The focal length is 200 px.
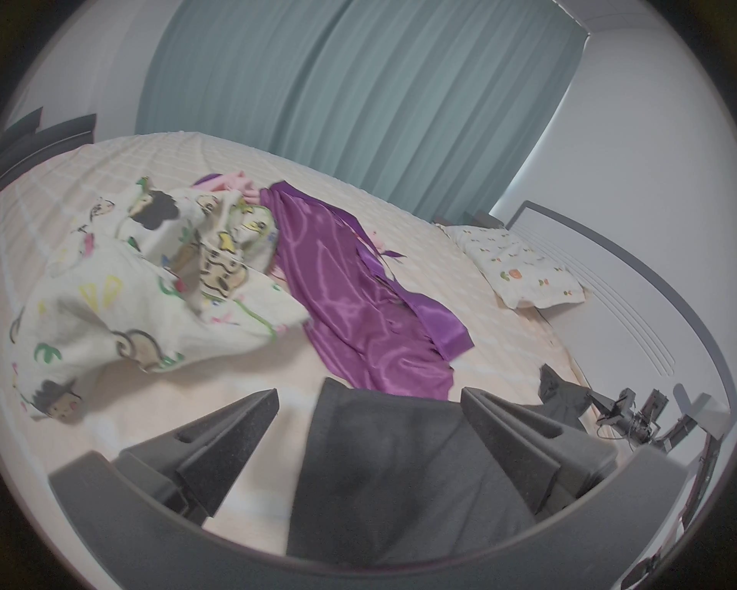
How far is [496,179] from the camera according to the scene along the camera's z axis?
1.184 metres

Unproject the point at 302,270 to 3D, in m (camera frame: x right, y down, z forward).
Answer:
(-0.066, -0.025, 0.196)

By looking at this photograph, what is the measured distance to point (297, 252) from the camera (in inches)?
7.92

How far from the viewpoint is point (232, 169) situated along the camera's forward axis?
439mm

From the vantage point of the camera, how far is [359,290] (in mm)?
207

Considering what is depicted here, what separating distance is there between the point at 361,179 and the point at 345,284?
128.6 centimetres

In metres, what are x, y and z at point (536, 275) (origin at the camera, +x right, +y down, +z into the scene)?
(0.591, -0.069, 0.567)

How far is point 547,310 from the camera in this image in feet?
2.157

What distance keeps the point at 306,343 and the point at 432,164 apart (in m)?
1.431

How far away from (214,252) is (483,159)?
64.08 inches

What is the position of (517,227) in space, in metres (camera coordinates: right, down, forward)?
(0.884, -0.400, 0.973)

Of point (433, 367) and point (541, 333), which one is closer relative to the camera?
point (433, 367)

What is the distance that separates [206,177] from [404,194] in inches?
50.91

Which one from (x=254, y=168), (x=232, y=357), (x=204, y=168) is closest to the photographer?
(x=232, y=357)

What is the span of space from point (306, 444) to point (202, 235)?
18.7 centimetres

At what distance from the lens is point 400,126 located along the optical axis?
1.018m

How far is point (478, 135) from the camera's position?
39.56 inches

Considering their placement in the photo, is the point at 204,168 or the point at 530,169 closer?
the point at 204,168

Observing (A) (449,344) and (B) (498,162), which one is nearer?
(A) (449,344)

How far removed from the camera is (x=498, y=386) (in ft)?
0.819

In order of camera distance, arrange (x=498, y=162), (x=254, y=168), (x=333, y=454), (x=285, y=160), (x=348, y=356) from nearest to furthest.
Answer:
(x=333, y=454), (x=348, y=356), (x=254, y=168), (x=285, y=160), (x=498, y=162)

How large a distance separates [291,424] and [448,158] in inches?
61.16

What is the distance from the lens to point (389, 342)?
0.567 feet
